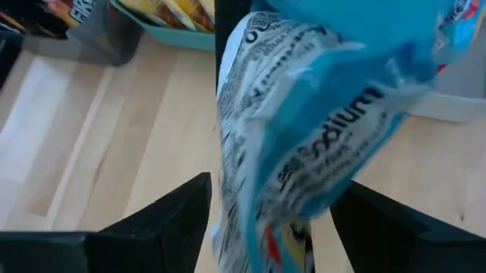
### side-to-side offset of the teal tray near (175,37) from fingertips
A) left by 91 mm B) right by 91 mm
A)

### In image space from the wrist cam, does the gripper go up or down toward the crinkly blue plastic noodle packet near (317,92)?
A) up B) down
A)

### How far forward until the jaws are level with the teal tray near (175,37)?
A) 84 mm B) 131 mm C) 204 mm D) 54 mm
C)

### How far up or down in the gripper frame must the TCP shift to be aligned with the teal tray near (175,37)?
A) down by 69 mm B) up by 69 mm
B)

